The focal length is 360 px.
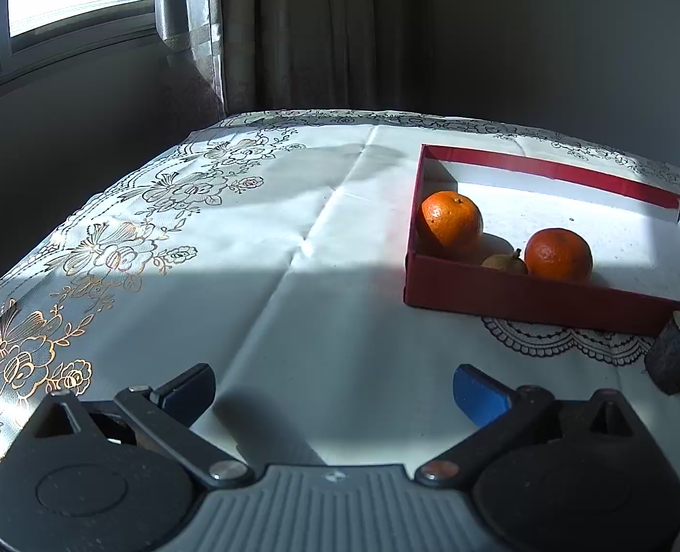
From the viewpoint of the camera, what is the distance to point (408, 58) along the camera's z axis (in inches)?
41.23

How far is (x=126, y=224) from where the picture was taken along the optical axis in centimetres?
28.6

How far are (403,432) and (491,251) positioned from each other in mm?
148

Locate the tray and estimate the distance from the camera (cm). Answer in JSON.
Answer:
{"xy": [514, 297], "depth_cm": 17.2}

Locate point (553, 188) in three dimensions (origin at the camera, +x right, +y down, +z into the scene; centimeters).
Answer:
(20.5, -8.4, 29.6)

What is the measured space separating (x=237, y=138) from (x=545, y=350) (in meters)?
0.458

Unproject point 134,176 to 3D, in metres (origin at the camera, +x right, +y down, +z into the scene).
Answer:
(-0.260, -0.128, 0.394)

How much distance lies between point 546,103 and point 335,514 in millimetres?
1290

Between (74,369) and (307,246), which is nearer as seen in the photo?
(74,369)

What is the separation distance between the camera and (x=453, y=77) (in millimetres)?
1087

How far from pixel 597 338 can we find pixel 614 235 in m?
0.144

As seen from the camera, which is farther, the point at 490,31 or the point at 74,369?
the point at 490,31

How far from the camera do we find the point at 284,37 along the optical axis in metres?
0.594

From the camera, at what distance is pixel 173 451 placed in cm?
6.5

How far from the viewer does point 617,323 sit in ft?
0.536

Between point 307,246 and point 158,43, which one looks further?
point 158,43

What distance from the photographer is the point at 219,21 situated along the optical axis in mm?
517

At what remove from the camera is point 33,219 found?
19.95 inches
